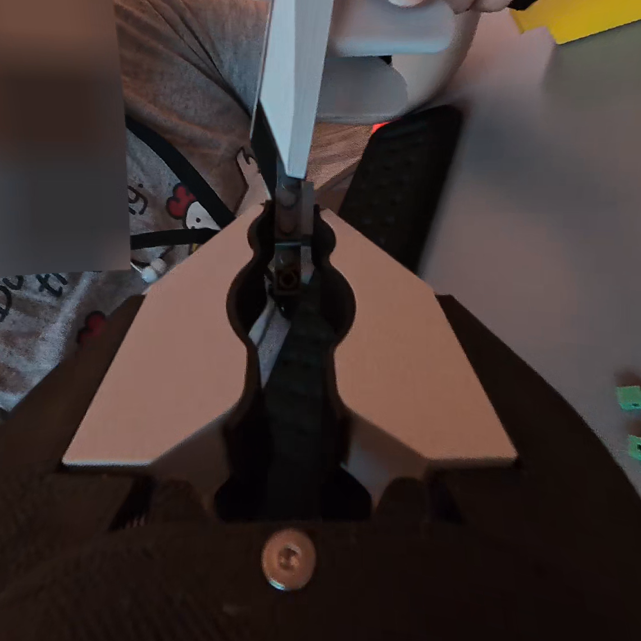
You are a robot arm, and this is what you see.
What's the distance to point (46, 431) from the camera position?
About 7.0 centimetres from the camera.
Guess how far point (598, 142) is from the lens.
I'd say 29.9 centimetres.
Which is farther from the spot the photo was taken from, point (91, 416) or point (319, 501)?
Point (319, 501), by depth.
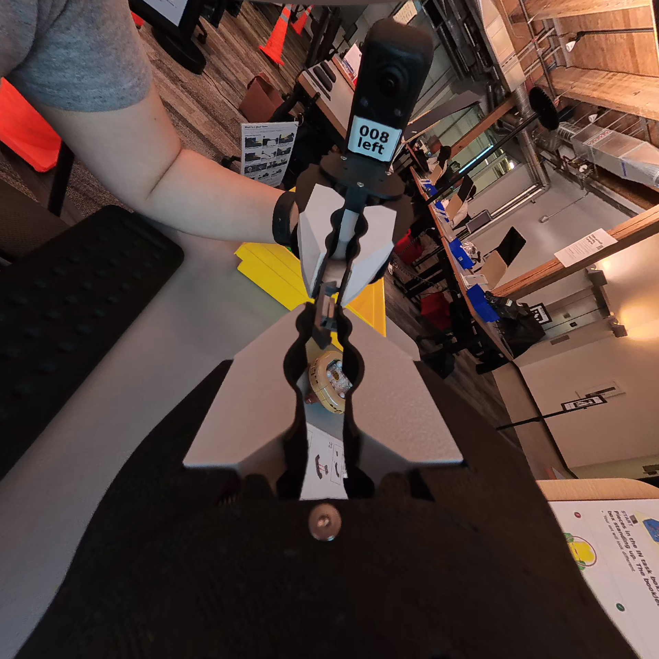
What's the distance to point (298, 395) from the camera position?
About 8.1 centimetres from the camera.
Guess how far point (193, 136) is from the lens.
I'd say 178.5 centimetres.
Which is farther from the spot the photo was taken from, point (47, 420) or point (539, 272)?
Point (539, 272), by depth.
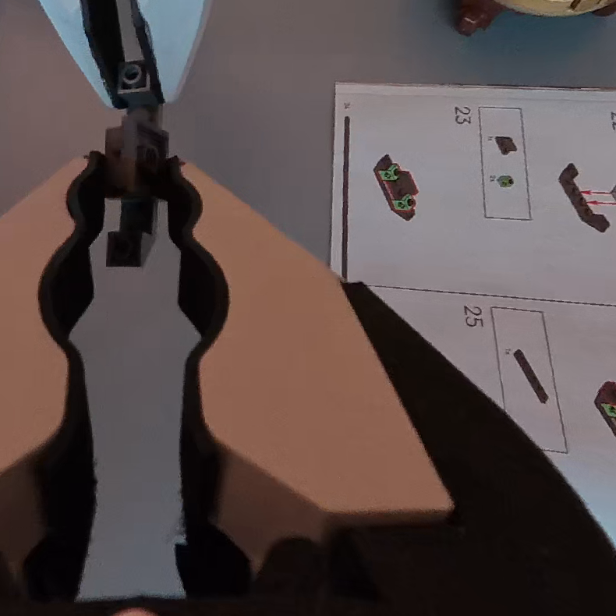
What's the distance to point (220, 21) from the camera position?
About 30.7 centimetres from the camera.
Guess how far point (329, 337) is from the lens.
I'd say 9.0 centimetres.
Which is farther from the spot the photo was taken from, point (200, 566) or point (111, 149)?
Point (200, 566), by depth.
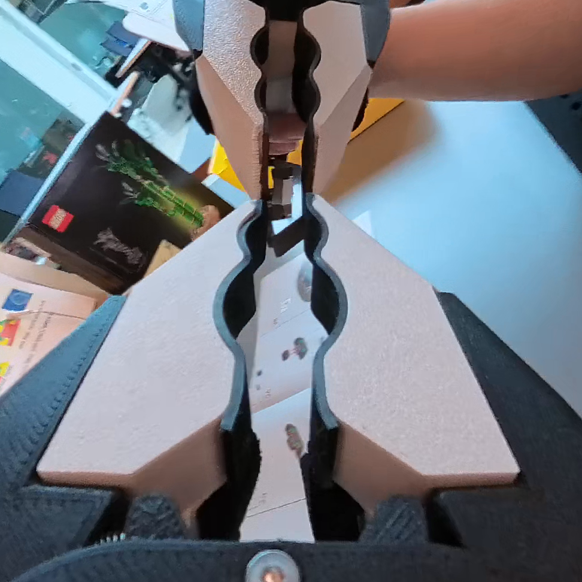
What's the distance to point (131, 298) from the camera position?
About 9.5 centimetres from the camera.
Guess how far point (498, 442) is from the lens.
I'd say 7.0 centimetres.
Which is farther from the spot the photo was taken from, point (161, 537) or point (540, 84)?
Point (540, 84), by depth.
